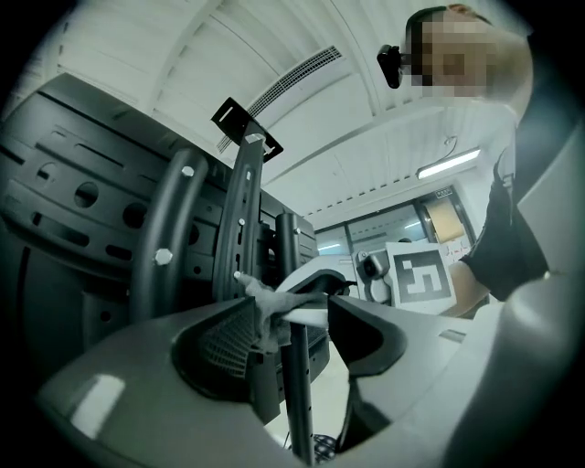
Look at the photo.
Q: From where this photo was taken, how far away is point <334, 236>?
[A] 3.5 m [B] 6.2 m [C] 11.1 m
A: [A] 3.5 m
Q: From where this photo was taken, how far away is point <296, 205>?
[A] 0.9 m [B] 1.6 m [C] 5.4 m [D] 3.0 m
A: [D] 3.0 m
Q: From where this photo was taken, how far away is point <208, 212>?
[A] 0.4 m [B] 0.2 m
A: [B] 0.2 m
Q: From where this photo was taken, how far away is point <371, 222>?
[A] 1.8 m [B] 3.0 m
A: [B] 3.0 m
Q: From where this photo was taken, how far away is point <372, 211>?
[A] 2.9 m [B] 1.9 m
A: [A] 2.9 m
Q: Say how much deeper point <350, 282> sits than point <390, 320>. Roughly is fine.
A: 0.1 m
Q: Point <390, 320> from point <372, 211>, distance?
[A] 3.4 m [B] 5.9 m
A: [A] 3.4 m
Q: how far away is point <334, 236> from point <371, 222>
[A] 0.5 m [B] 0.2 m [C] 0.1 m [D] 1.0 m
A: [D] 1.0 m
